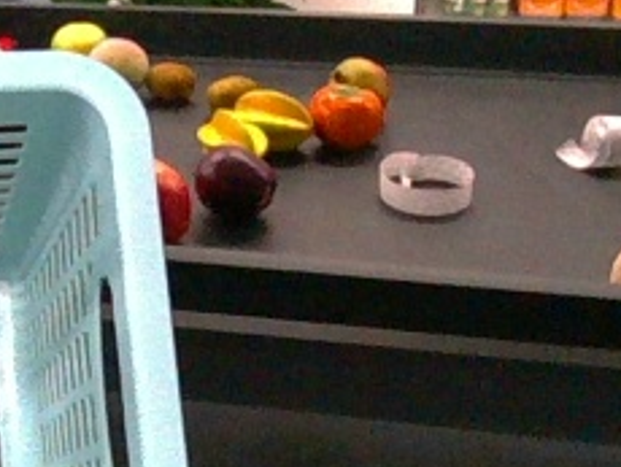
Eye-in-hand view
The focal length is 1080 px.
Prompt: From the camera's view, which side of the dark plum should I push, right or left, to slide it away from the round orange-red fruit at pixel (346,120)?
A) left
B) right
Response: B

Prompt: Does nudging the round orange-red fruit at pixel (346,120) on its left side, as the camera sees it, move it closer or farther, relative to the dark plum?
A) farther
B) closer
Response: A

